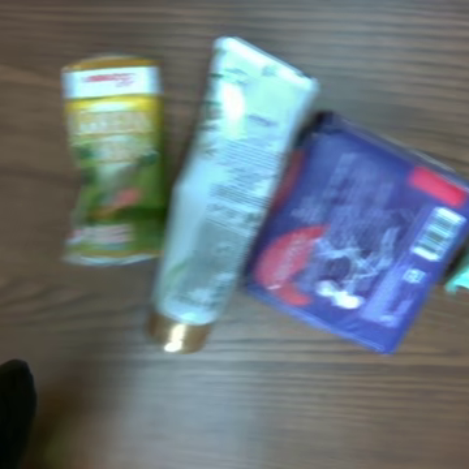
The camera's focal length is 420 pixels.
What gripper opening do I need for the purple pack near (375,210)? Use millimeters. 117 millimeters
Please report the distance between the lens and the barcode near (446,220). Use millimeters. 264 millimeters
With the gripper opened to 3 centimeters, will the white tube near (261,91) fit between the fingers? no
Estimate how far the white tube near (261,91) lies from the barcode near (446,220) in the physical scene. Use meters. 0.142 meters
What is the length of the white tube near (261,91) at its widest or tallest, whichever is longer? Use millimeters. 210 millimeters
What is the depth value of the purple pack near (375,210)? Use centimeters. 26.2 centimeters
